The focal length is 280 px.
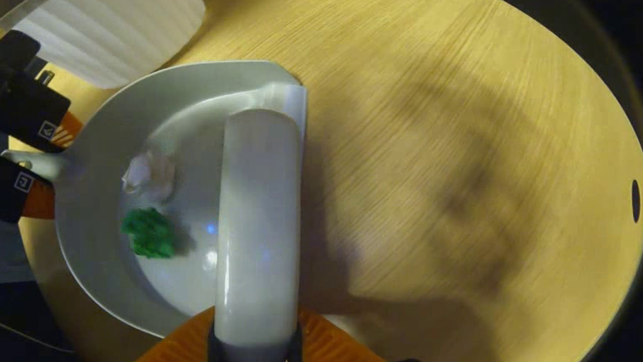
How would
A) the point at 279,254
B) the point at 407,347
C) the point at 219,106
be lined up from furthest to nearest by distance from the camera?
the point at 219,106 → the point at 407,347 → the point at 279,254

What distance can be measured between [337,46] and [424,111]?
111 millimetres

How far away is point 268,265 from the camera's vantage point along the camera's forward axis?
4.17 inches

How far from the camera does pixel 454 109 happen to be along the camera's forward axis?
0.718ft

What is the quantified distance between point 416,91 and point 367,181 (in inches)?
4.25

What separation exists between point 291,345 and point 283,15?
1.131ft

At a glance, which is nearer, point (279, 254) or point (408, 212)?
point (279, 254)

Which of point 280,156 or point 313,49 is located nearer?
point 280,156

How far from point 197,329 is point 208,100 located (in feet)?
0.692

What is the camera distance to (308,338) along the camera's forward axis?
10.1cm

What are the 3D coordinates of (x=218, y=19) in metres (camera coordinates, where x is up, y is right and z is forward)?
(0.236, -0.110, 0.270)

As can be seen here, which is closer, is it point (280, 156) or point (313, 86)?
point (280, 156)

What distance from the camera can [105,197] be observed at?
193mm

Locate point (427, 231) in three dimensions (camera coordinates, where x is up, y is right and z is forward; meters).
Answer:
(-0.040, 0.083, 0.192)

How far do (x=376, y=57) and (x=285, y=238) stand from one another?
21.9cm

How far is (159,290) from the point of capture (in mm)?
181

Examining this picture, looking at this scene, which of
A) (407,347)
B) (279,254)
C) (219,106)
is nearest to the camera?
(279,254)

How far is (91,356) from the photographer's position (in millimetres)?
164

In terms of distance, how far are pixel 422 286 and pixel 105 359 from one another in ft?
1.099

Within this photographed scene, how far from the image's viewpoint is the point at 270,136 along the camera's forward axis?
123 mm

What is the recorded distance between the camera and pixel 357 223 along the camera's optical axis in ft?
0.646

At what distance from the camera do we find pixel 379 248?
19.1 cm

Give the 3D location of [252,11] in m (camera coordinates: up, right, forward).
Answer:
(0.242, -0.066, 0.270)
